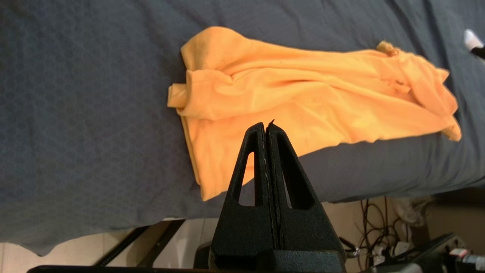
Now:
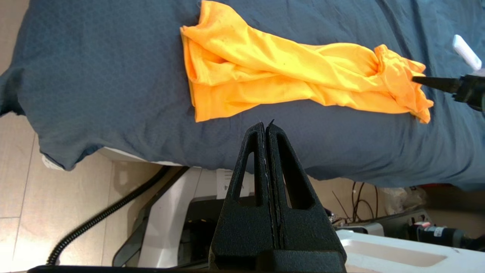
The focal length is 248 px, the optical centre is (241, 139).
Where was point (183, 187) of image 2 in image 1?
[186, 235]
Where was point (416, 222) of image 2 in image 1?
[450, 250]
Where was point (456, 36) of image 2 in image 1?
[466, 31]
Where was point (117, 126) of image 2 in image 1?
[100, 223]
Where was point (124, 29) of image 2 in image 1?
[93, 102]
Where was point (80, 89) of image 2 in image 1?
[39, 193]
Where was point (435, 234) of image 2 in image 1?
[478, 268]
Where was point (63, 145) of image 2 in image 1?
[29, 246]
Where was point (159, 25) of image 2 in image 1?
[143, 86]
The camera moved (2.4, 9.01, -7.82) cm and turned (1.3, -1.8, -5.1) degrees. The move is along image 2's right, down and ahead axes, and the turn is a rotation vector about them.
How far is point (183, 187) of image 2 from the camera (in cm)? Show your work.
Match in image 1: (186, 235)
Lens distortion: small
With the camera's turn undone = (186, 235) rotated by (-1.3, 1.8, 5.1) degrees = (185, 236)
Disparity in y = 236 - 187 = 49 px
Pixels from centre = 236 - 139 = 97 px
Depth = (focal length · move down - pixels from centre · move ahead) / disparity = (248 · 9.01 - 97 · (-7.82)) / 49 = (2234.48 - (-758.54)) / 49 = 2993.02 / 49 = 61.1 cm
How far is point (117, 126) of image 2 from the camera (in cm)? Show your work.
Match in image 1: (100, 223)
Lens distortion: small
With the camera's turn undone = (100, 223) rotated by (-1.3, 1.8, 5.1) degrees = (102, 215)
Disparity in y = 215 - 126 = 89 px
Pixels from centre = 215 - 139 = 76 px
Depth = (focal length · move down - pixels from centre · move ahead) / disparity = (248 · 9.01 - 76 · (-7.82)) / 89 = (2234.48 - (-594.32)) / 89 = 2828.8 / 89 = 31.8 cm
